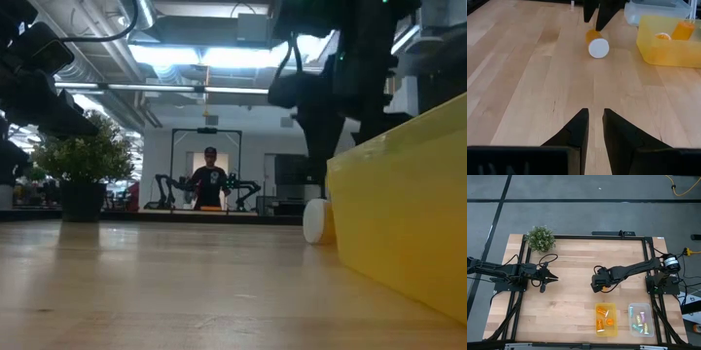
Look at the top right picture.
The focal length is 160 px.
Between the point at (x=601, y=15) and the point at (x=537, y=107), which is further from where the shot was taken?
The point at (x=601, y=15)
What's the camera depth reading for the white cap @ (x=599, y=48)? Round it.
Approximately 35 centimeters
Which is closer to the camera if you compare the point at (x=682, y=81) and the point at (x=534, y=29)?
The point at (x=682, y=81)
Which of the point at (x=535, y=82) and the point at (x=508, y=110) is at the greater distance from the camera?
The point at (x=535, y=82)
distance from camera to the point at (x=523, y=103)? Round it.
Approximately 26 centimeters
